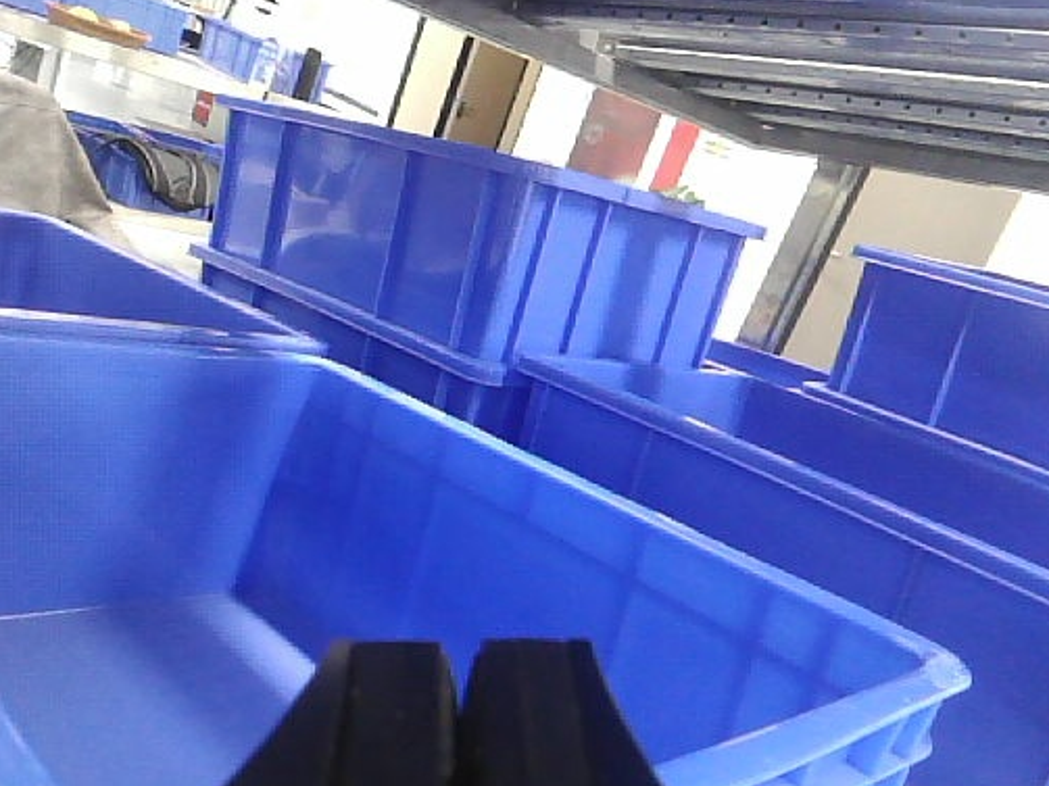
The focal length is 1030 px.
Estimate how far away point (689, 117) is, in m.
1.358
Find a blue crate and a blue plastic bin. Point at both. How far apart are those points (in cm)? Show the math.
Blue crate: at (76, 582), depth ≈ 56.6 cm
Blue plastic bin: at (493, 255), depth ≈ 78.0 cm
Offset across the image ≈ 32.0 cm
Depth offset = 78.0 - 56.6 = 21.4 cm
Straight-line distance = √(offset across the image² + depth offset²) = √(32.0² + 21.4²) = 38.5 cm
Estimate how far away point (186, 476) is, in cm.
59.3
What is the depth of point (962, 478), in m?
0.859
